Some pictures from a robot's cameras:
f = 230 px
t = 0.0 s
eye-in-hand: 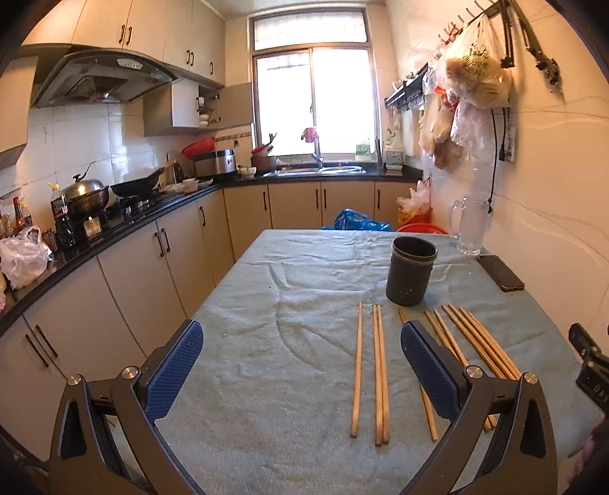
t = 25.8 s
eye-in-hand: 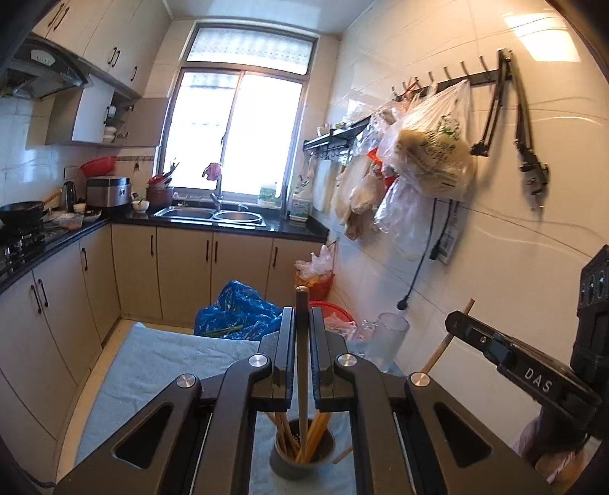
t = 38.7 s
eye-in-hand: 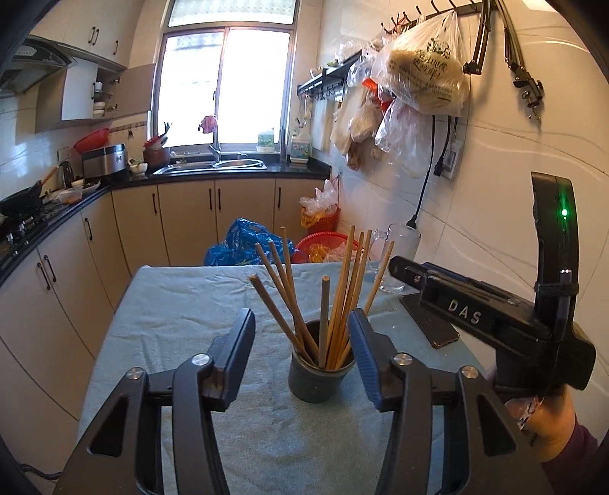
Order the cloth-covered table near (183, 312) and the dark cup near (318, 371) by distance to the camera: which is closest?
dark cup
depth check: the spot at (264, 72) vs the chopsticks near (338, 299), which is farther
spot at (264, 72)
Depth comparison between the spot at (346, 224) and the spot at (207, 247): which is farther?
spot at (207, 247)
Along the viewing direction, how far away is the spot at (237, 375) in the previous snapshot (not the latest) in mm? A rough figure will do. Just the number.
67
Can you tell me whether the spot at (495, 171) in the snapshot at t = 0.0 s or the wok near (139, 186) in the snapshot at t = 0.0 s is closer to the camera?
spot at (495, 171) in the snapshot at t = 0.0 s
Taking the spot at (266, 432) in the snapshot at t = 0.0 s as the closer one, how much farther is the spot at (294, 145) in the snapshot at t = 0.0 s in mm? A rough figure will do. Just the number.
1840
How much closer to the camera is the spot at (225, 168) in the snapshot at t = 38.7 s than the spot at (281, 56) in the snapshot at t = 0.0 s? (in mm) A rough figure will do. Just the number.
315
